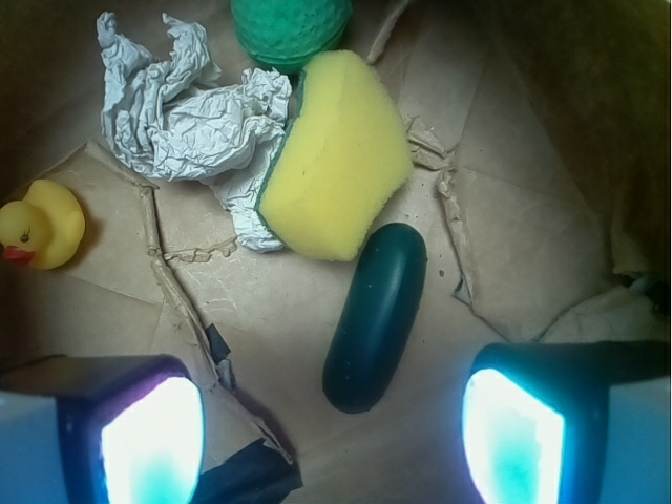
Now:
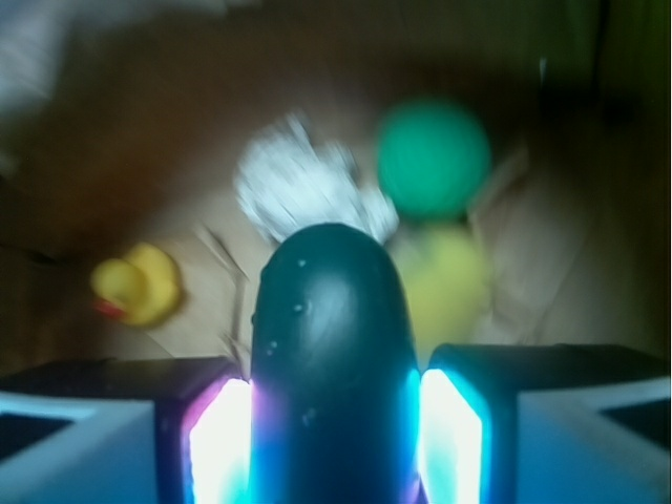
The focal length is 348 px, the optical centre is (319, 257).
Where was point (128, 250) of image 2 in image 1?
[24, 194]
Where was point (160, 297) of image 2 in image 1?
[69, 232]
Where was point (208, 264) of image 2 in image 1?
[112, 185]
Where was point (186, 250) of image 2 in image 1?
[84, 176]
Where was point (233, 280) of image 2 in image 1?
[145, 194]
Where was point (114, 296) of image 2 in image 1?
[19, 240]
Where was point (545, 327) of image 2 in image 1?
[457, 165]
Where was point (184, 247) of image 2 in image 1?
[81, 174]
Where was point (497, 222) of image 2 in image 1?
[397, 71]
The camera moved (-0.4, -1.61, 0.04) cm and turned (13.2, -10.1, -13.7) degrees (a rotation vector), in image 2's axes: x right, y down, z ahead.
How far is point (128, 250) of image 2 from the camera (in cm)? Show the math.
Match in image 1: (24, 194)
Lens distortion: too large to triangulate
Estimated depth: about 17.3 cm
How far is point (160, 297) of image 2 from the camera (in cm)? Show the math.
Match in image 1: (69, 232)
Lens distortion: too large to triangulate
Estimated depth: about 15.0 cm
